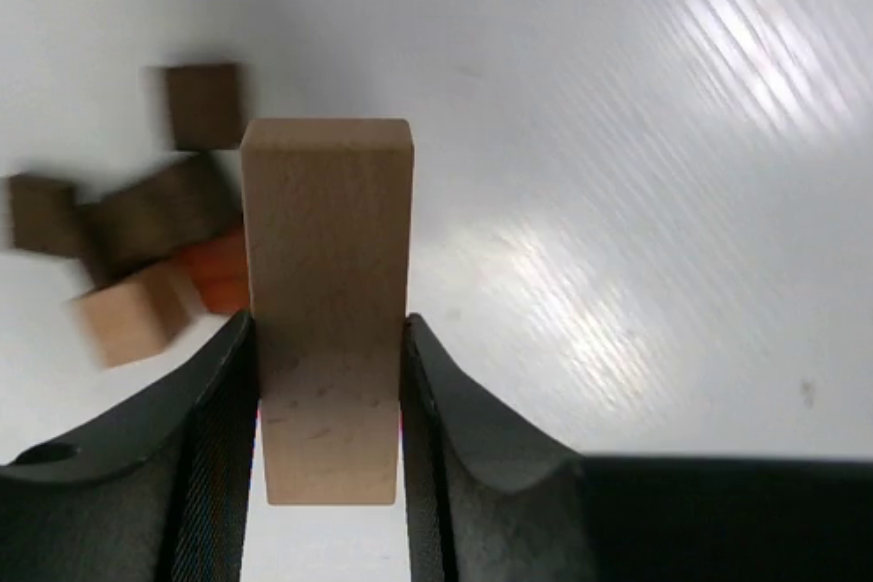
How much jaw opening does the long light tan block at pixel x=328, y=180 require?
30 mm.
Determine whether the tan cube at pixel x=133, y=316 is wider than 70 mm.
No.
For this photo, is the long light tan block at pixel x=328, y=180 or the tan cube at pixel x=133, y=316 closer to the camera?
The long light tan block.
How much is the distance from the long light tan block at pixel x=328, y=180 to the tan cube at pixel x=133, y=316?
145 mm.
